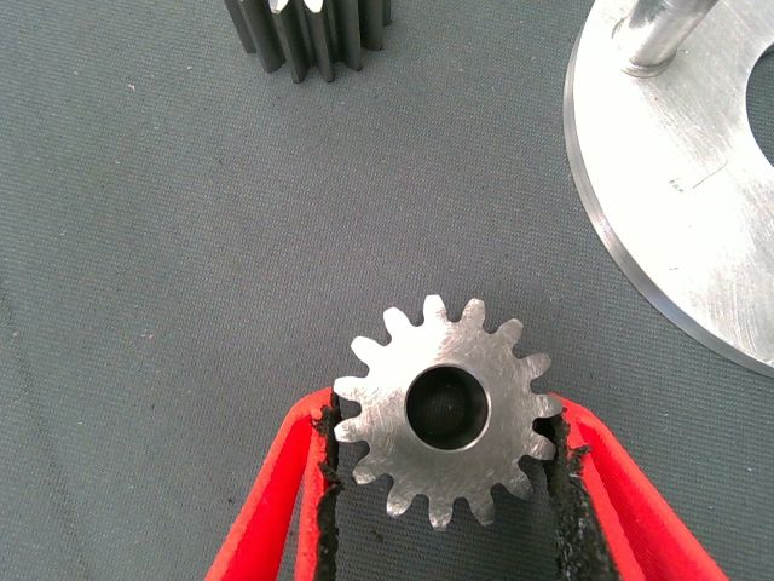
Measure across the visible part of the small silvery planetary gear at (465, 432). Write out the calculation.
Physical size ≈ 3.5 cm
Edges: (387, 344), (521, 496)
Size in pixels = √((521 - 387)² + (496 - 344)²) = 203 px
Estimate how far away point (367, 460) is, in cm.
8.0
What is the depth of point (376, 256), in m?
0.117
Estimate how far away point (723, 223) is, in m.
0.113
